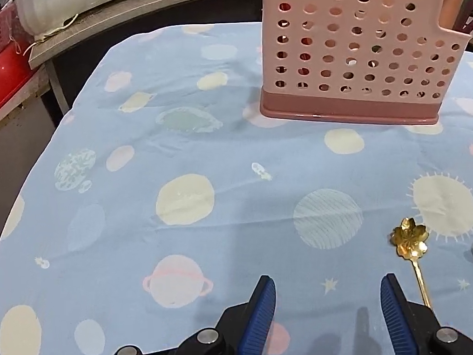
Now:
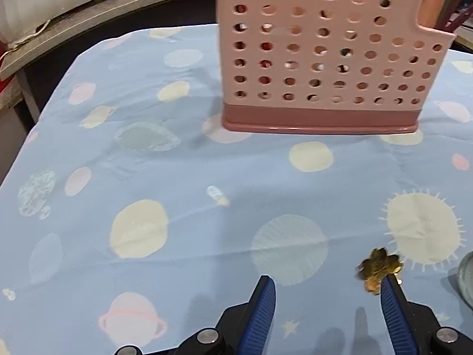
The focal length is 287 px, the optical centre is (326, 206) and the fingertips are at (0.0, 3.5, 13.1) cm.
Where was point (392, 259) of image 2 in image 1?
[420, 228]
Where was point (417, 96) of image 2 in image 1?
[438, 91]
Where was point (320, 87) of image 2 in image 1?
[352, 80]
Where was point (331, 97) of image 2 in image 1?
[362, 89]
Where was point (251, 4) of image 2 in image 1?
[294, 4]
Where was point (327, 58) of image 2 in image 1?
[359, 54]
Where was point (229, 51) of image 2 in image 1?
[272, 45]
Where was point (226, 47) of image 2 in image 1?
[270, 41]
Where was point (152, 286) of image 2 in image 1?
[199, 249]
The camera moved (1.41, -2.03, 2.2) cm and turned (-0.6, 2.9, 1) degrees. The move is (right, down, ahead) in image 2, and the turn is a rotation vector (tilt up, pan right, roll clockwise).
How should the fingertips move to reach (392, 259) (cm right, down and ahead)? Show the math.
Same point in image 1: (420, 228)
Lens distortion: small
With the camera's turn undone = (420, 228) rotated by (0.6, -2.9, -1) degrees = (404, 223)
Shift in y = 223 − 259 = -36 px
Pixels from centre = 223 − 206 = 17 px
Depth = (focal length × move down − pixels from centre × move ahead) / shift = (287 × (-2.03) − 17 × 2.2) / (-36) = (-582.61 − 37.4) / (-36) = -620.01 / (-36) = 17.2 cm
Right of the camera ≈ 4.1 cm
Down from the camera ≈ 3.3 cm
From the fingertips = (right, down, depth) − fingertips = (4.1, 3.3, 17.2) − (0.0, 3.5, 13.1) = (4.1, -0.2, 4.1) cm
Between the fingers? no
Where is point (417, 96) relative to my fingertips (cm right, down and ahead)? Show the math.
Same point in image 1: (438, 91)
Lens distortion: too large to triangulate
Depth ≈ 23.5 cm
Right of the camera ≈ 8.2 cm
Down from the camera ≈ -9.8 cm
From the fingertips = (right, down, depth) − fingertips = (8.2, -9.8, 23.5) − (0.0, 3.5, 13.1) = (8.2, -13.3, 10.4) cm
Between the fingers? no
